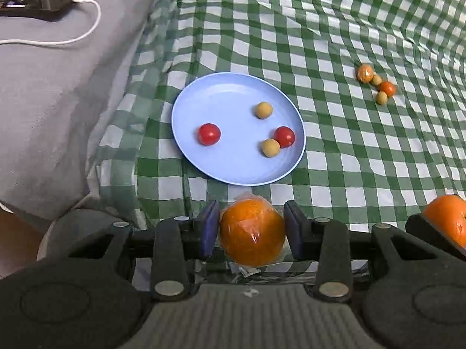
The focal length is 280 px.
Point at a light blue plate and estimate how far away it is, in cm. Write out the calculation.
Location: (222, 99)
Edge pixels: (174, 105), (303, 153)
Size in the image = sqrt((303 - 174)^2 + (153 - 105)^2) = 138 px
Actual size: about 19.9 cm
Distance = focal length * actual size / size in the image = 280 * 19.9 / 138 = 40.4 cm
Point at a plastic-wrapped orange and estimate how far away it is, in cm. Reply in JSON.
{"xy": [251, 228], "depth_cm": 12.3}
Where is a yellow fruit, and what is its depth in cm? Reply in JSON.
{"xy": [264, 109], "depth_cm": 43.2}
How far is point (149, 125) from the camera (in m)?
0.374
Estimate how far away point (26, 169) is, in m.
0.193
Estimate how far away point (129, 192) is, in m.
0.283
